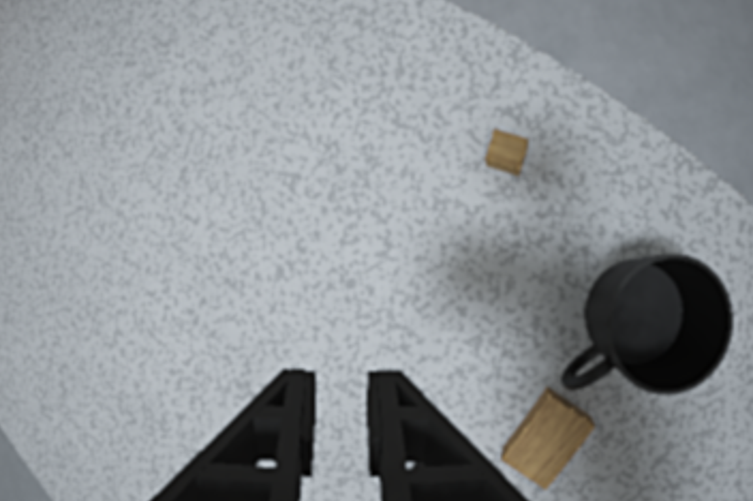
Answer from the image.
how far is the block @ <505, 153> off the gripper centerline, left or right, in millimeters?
127 millimeters right
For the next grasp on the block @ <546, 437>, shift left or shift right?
right
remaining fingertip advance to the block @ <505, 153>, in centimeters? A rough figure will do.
29 centimeters
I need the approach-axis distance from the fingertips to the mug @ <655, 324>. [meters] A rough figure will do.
0.22 meters
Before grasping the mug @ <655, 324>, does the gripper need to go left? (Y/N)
N
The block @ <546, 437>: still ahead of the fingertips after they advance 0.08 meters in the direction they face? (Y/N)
Y
